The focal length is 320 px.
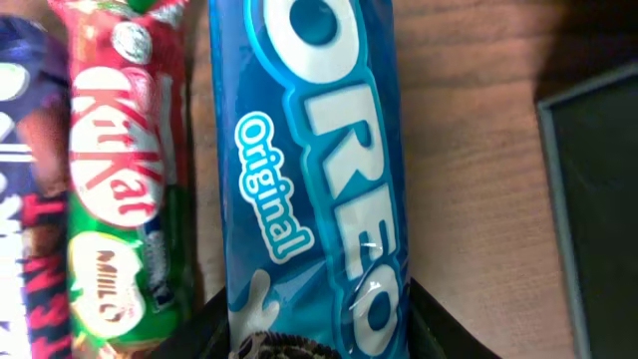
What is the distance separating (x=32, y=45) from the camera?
0.277ft

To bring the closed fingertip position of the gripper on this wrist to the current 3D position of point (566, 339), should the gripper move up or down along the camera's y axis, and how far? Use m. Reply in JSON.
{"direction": "down", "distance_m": 0.021}

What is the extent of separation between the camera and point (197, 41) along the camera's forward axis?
0.110 meters

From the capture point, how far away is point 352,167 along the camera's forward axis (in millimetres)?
68

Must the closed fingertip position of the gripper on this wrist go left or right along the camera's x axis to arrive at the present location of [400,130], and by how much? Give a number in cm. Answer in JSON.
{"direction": "right", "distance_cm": 2.0}

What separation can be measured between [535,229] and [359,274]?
0.079 metres

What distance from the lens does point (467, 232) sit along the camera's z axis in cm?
11.0

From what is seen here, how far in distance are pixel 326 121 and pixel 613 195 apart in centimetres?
8.2

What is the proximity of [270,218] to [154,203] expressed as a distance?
4.1 cm

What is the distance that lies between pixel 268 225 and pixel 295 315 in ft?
0.061

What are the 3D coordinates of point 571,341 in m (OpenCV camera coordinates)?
(0.086, 0.055, 0.110)

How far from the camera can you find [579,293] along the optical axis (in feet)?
0.341

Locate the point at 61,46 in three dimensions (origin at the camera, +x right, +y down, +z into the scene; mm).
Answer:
(-72, -37, 89)

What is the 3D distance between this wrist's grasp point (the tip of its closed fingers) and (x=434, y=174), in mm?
55

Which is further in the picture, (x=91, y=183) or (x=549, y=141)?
(x=549, y=141)

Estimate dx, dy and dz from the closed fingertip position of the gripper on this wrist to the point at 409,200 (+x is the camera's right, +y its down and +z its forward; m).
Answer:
(0.031, -0.027, 0.015)

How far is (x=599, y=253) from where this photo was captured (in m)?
0.094

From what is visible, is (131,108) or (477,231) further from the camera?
(477,231)

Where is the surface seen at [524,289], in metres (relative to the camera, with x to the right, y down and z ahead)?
(0.070, 0.038, 0.110)

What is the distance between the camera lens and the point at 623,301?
89 mm

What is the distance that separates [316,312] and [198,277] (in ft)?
0.204

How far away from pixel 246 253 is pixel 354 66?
4.5 cm

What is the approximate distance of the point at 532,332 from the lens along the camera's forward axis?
110mm

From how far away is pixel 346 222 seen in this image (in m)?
0.067

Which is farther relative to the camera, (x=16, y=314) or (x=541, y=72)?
(x=541, y=72)
